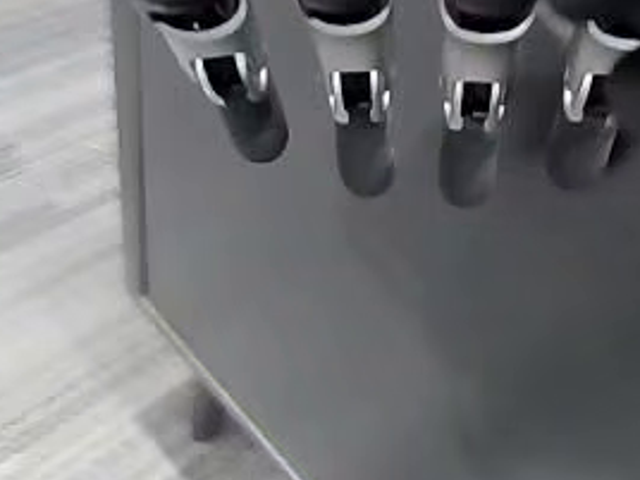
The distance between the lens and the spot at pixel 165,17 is one hundred twenty-seven millimetres.
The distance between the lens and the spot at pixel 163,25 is one hundred thirty-five millimetres.
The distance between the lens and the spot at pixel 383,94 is one hundred sixty-six millimetres.
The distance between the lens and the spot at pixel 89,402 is six hundred seventy-six millimetres.
